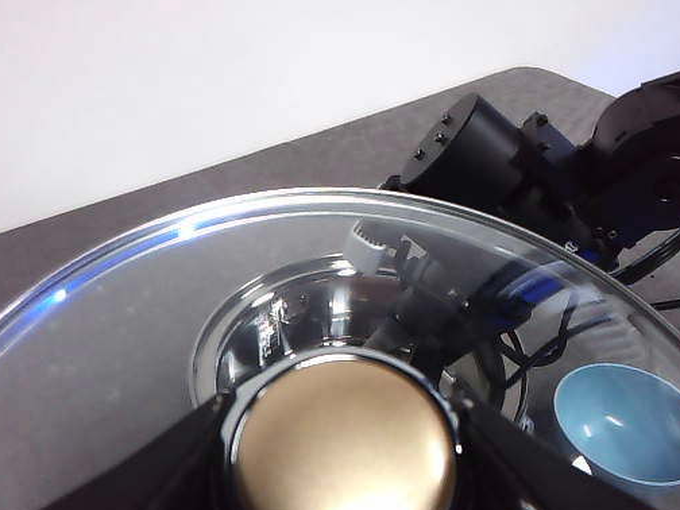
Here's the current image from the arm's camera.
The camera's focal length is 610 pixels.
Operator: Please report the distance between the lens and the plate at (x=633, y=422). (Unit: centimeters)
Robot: Estimated at 46.1 cm.
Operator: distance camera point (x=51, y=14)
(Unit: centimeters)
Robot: It's 71.8 cm away.
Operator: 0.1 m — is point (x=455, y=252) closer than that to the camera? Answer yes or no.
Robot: No
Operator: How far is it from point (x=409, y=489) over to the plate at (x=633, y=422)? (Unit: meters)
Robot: Roughly 0.430 m.
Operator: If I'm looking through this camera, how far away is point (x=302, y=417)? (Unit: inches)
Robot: The depth is 4.1 in.
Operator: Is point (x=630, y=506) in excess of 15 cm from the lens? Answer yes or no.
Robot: No
